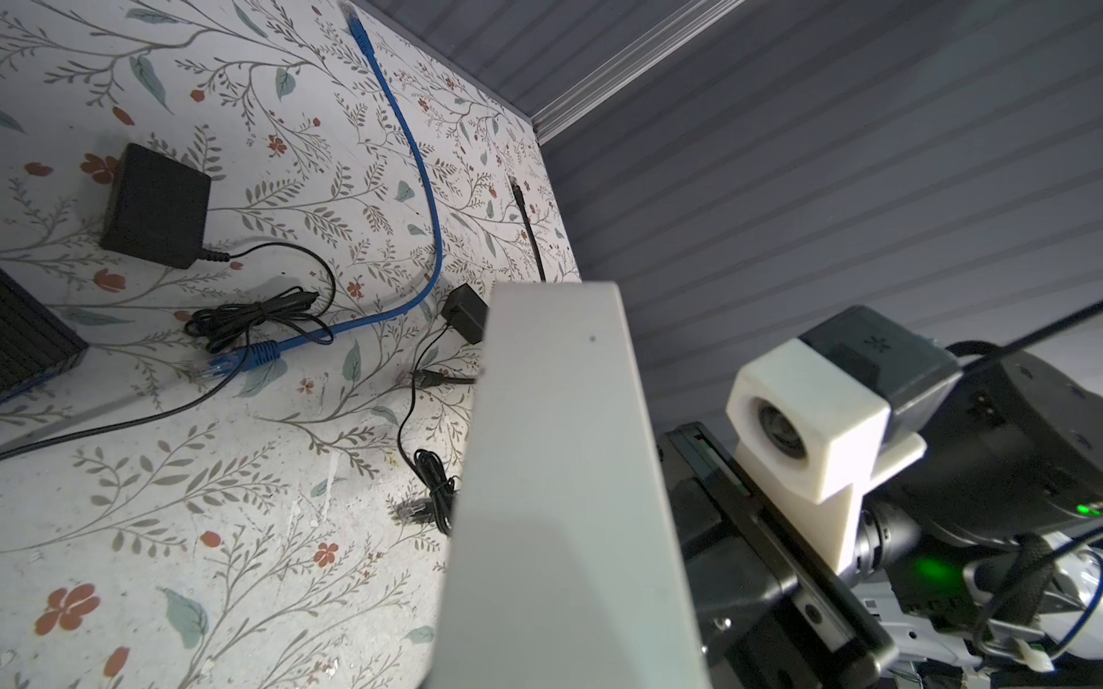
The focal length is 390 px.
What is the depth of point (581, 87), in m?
0.74
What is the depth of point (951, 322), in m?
0.56
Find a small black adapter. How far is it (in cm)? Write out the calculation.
Pixel: (155, 219)
Endpoints: (145, 259), (172, 159)
Apparent span = sqrt((172 - 145)^2 + (259 - 159)^2) = 104 px
Real span ≈ 5.4 cm
Distance = focal length * real span / apparent span = 390 * 5.4 / 104 = 20.2 cm
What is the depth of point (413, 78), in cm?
46.7
